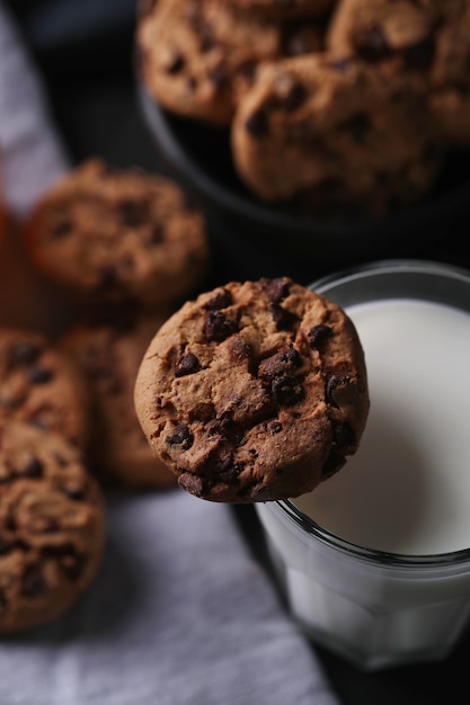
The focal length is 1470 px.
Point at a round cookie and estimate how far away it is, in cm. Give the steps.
Location: (255, 392)
Edge pixels: (149, 442), (358, 342)
Size in pixels = sqrt((358 - 149)^2 + (442 - 342)^2) = 232 px
Physical size ≈ 5.8 cm
Distance from the camera = focal length * physical size / size in pixels = 1470 * 5.8 / 232 = 36.8 cm
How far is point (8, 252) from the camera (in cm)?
54.1
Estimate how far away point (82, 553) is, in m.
0.456
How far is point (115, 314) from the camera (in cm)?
51.8
